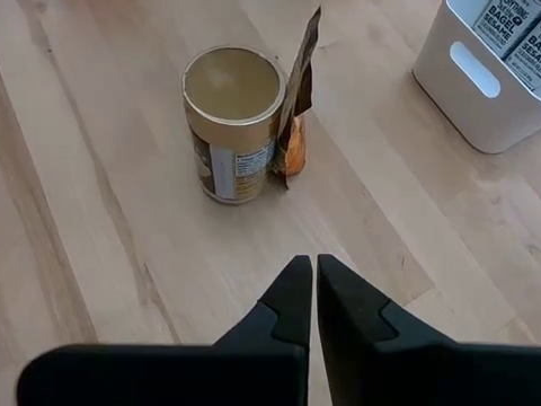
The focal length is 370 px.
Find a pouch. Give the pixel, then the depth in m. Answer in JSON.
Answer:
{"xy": [299, 102], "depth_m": 0.204}

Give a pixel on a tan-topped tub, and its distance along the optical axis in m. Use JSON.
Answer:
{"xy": [233, 124], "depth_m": 0.196}

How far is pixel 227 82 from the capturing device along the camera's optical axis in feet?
0.692

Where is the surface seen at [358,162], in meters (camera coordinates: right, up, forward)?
(0.078, 0.035, 0.322)

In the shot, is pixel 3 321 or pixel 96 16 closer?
pixel 3 321

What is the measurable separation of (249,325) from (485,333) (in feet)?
0.912

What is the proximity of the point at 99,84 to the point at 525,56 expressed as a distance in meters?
0.403

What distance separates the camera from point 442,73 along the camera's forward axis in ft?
1.080

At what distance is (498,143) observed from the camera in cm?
32.1

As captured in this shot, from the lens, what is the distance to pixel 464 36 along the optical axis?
292 millimetres

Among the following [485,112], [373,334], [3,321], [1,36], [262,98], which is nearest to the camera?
[373,334]

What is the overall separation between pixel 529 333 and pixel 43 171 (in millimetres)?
400

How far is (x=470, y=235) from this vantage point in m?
0.304

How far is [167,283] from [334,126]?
0.648 feet

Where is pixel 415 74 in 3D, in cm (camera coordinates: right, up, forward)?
(14.6, 12.9, 36.5)

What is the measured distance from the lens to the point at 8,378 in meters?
0.233

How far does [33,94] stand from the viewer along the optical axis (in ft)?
1.046

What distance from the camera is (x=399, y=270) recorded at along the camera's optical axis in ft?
0.938

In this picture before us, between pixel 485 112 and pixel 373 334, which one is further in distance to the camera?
pixel 485 112
